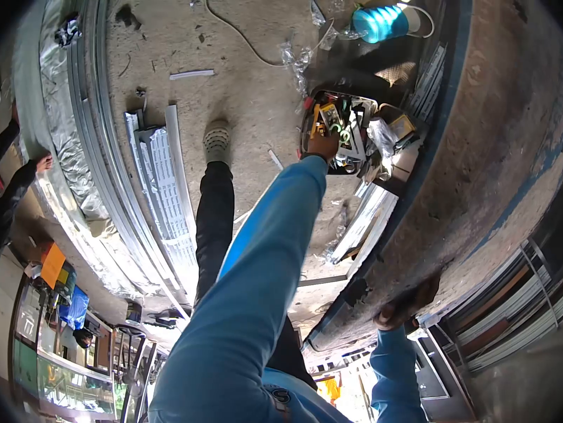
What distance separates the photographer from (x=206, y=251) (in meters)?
0.612

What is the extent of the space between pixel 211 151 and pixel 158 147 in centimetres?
23.5

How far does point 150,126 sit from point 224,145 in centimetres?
32.9

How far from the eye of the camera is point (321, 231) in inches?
55.09

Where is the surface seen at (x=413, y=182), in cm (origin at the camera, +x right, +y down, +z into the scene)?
(13.2, -3.0, 18.7)

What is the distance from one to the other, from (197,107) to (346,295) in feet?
2.621

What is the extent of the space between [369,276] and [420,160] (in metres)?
0.190

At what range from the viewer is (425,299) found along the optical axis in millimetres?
316

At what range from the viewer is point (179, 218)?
1.053m

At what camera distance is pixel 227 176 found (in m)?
0.812

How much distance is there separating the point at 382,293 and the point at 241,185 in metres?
0.849

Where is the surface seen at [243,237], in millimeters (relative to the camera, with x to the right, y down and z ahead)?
(-57, 38, 322)

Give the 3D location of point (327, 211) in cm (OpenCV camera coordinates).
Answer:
(27.2, -0.1, 126.4)

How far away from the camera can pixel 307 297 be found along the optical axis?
2091mm

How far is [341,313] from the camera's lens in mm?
384

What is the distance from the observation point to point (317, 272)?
1.743 metres

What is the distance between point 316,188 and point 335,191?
0.782m

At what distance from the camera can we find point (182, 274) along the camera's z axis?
1.394 metres
